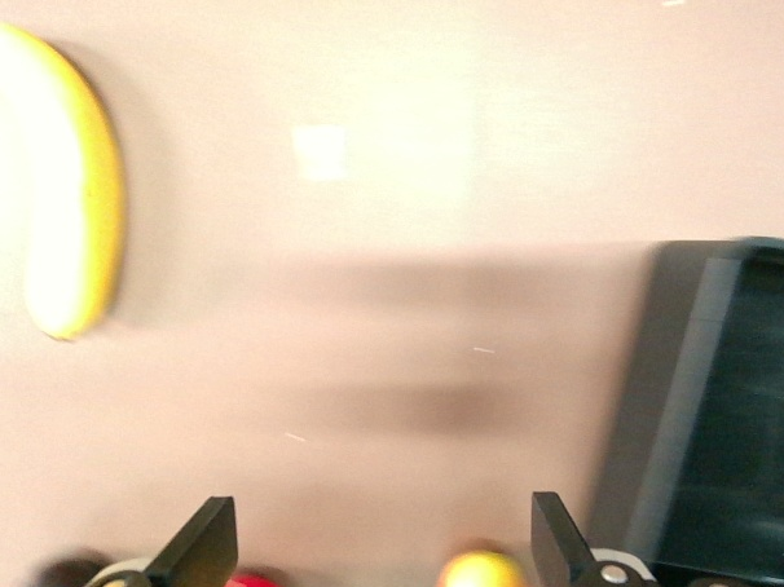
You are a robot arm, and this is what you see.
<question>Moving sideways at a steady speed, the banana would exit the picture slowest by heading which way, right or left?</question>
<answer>right</answer>
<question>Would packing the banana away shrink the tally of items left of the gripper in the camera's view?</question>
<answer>yes</answer>
